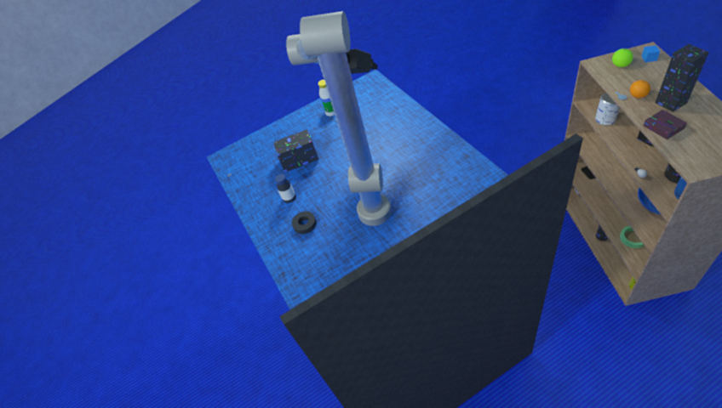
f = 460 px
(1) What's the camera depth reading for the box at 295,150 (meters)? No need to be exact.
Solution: 1.4 m
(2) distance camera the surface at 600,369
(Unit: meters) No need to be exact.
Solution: 1.8 m
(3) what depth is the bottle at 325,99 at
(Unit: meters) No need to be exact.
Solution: 1.6 m
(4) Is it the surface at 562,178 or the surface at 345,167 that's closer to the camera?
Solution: the surface at 562,178
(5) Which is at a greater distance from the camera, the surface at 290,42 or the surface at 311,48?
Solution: the surface at 290,42
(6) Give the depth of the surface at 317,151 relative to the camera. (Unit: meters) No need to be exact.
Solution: 1.5 m
